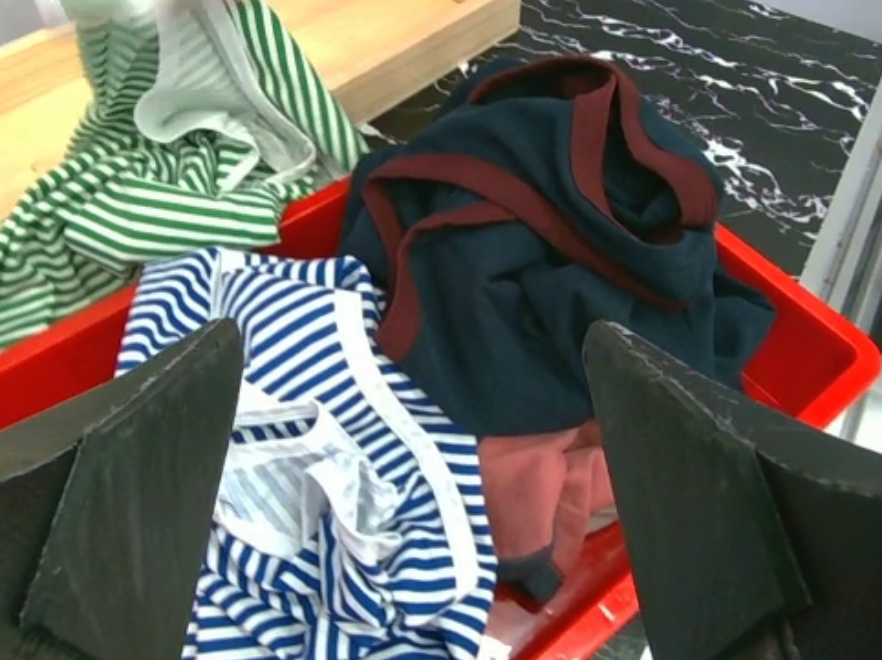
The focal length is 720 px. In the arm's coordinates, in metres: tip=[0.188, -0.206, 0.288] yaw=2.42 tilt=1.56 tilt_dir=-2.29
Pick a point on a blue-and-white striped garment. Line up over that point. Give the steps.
Blue-and-white striped garment: at (322, 609)
Where the gripper would land: (418, 604)
Offset right in the image ≈ -0.043 m
Offset up in the image ≈ -0.002 m
Image right, in the arm's axes = (cos(yaw), sin(yaw)) = (cos(2.42), sin(2.42)) = (-0.751, 0.661)
Image up, in the arm's axes = (-sin(yaw), cos(yaw)) = (-0.661, -0.751)
Move = offset right × image right + offset up × image up = -0.043 × (-0.751, 0.661) + (-0.002) × (-0.661, -0.751) = (0.034, -0.027) m
Goal = tip + move = (0.188, -0.206) + (0.034, -0.027) = (0.222, -0.233) m
Length of the move = √(0.034² + (-0.027)²) = 0.043 m
Already lined up (within 0.02 m)? 0.043 ≥ 0.02, so no
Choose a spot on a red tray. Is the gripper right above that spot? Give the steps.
Red tray: at (815, 362)
Where the gripper would land: (418, 604)
Offset right in the image ≈ 0.227 m
Offset up in the image ≈ 0.133 m
Image right, in the arm's axes = (cos(yaw), sin(yaw)) = (cos(2.42), sin(2.42)) = (-0.751, 0.661)
Image up, in the arm's axes = (-sin(yaw), cos(yaw)) = (-0.661, -0.751)
Move = offset right × image right + offset up × image up = 0.227 × (-0.751, 0.661) + 0.133 × (-0.661, -0.751) = (-0.258, 0.050) m
Goal = tip + move = (0.188, -0.206) + (-0.258, 0.050) = (-0.070, -0.156) m
Length of the move = √((-0.258)² + 0.050²) = 0.263 m
Lined up (within 0.02 m)? 0.263 ≥ 0.02, so no
